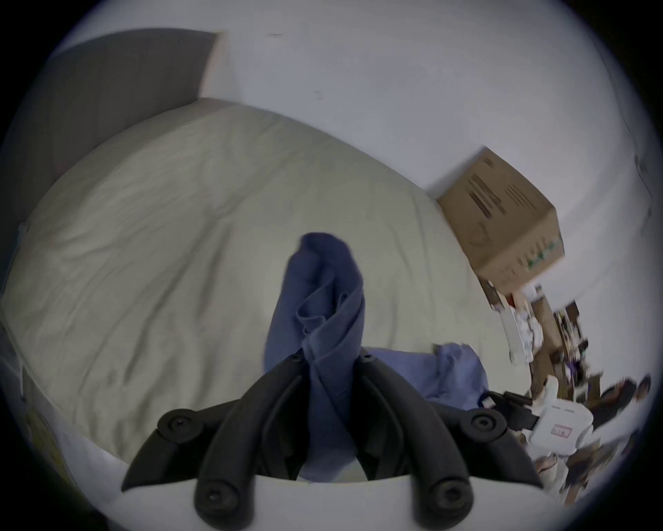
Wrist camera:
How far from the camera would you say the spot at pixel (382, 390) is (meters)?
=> That's 0.066 m.
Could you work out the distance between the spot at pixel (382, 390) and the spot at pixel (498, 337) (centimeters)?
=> approx 82.1 cm
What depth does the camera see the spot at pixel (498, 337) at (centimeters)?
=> Maybe 54.7 cm.
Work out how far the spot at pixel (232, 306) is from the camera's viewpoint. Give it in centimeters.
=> The camera is 23.6 cm from the spot at pixel (232, 306).
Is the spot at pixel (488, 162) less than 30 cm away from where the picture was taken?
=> no
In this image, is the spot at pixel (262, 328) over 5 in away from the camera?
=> yes
